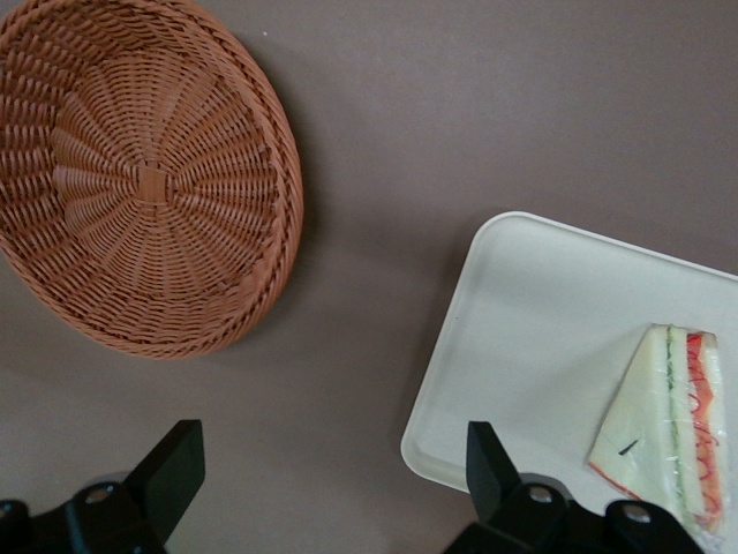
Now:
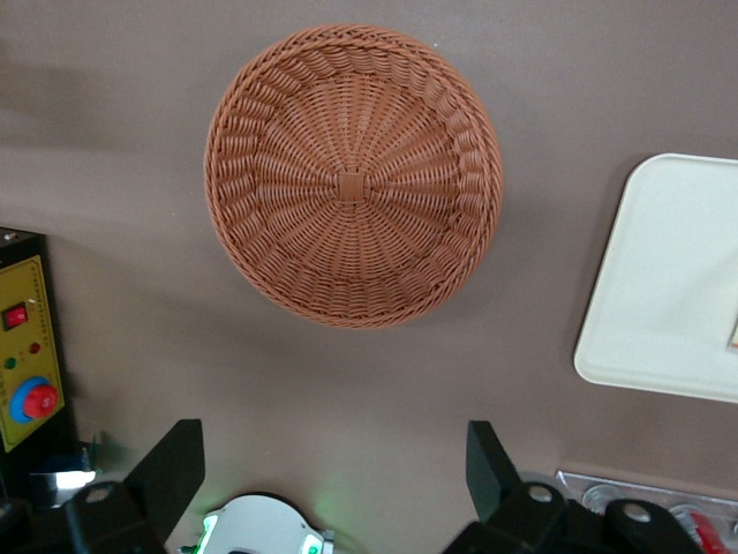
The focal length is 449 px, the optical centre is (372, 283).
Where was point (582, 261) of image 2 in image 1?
[420, 326]
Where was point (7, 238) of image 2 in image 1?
out of view
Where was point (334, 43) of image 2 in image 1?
[116, 0]
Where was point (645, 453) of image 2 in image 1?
out of view
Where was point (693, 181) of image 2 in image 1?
[554, 253]
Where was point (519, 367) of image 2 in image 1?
[342, 440]
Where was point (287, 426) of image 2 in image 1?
[80, 456]
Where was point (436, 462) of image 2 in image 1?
[243, 533]
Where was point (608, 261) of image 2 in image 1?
[449, 331]
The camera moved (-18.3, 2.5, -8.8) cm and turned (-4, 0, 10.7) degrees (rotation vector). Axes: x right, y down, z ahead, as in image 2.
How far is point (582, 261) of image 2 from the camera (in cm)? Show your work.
Same point in image 1: (420, 326)
Lens distortion: small
With the camera's turn undone = (420, 326) rotated by (4, 0, -10.7) degrees = (424, 285)
Shift in x = 424 − 582 = -158 px
Pixels from centre = 424 − 372 = 52 px
Depth = (focal length × move right − pixels from centre × move ahead) / shift = (449 × (-18.3) − 52 × (-8.8)) / (-158) = (-8216.7 − (-457.6)) / (-158) = -7759.1 / (-158) = 49.1 cm
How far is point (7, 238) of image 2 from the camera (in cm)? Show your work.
Same point in image 1: out of view, so can't triangulate
Estimated depth ≈ 52.2 cm
